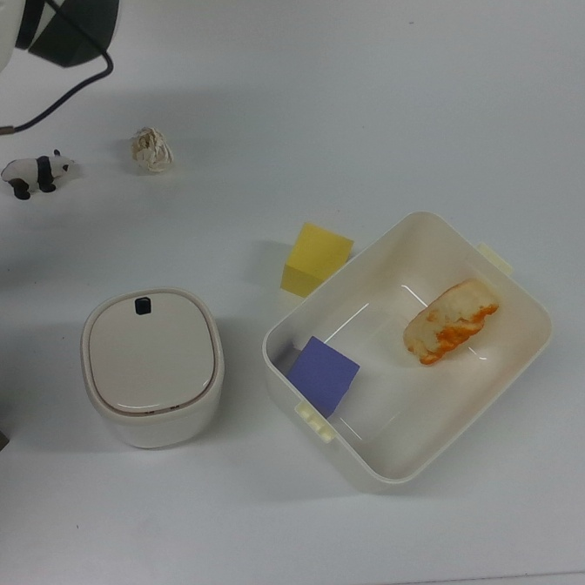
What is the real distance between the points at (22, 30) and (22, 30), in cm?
0.1
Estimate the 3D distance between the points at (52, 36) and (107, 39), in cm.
4.8
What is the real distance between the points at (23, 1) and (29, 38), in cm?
8.7
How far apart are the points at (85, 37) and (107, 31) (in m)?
0.02
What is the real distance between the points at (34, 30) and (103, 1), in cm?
5.9
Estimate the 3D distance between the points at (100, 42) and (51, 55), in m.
0.04
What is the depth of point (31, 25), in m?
0.61
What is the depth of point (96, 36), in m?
0.63
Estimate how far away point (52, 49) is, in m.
0.63
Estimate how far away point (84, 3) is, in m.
0.61
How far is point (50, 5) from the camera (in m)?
0.60
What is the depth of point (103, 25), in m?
0.63
